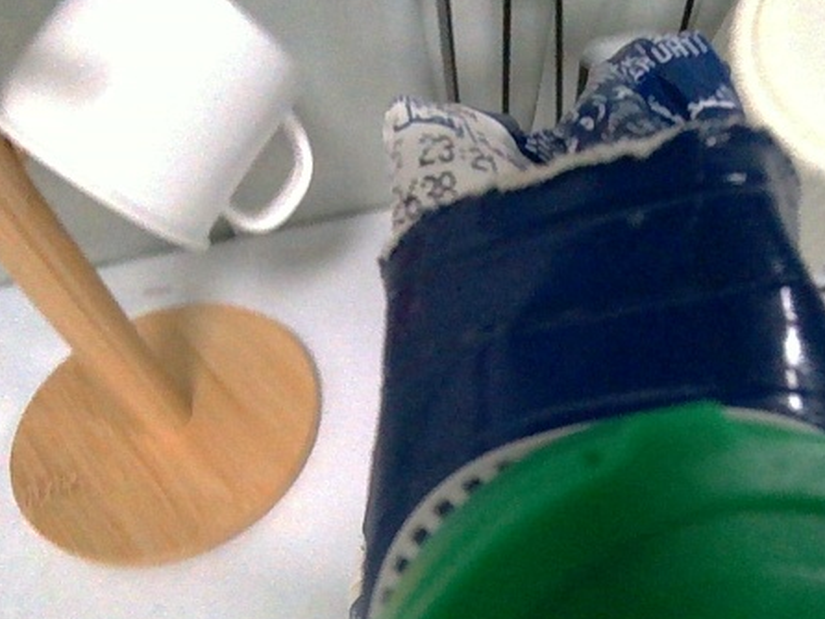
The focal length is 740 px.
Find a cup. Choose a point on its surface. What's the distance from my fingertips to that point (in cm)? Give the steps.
Where the fingertips would meet: at (557, 543), depth ≈ 10.2 cm
Cup: at (148, 91), depth ≈ 20.0 cm
Forward = object depth − fingertip depth = 20.0 − 10.2 = 9.8 cm
Right of the fingertips ≈ -10.3 cm
Down from the fingertips ≈ -10.3 cm
Distance = √(forward² + right² + down²) = √(9.8² + (-10.3)² + (-10.3)²) = 17.6 cm
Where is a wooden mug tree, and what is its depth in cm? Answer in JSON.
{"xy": [169, 433], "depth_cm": 30.3}
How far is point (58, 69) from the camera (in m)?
0.198
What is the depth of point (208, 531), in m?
0.281
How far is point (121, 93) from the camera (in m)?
0.199
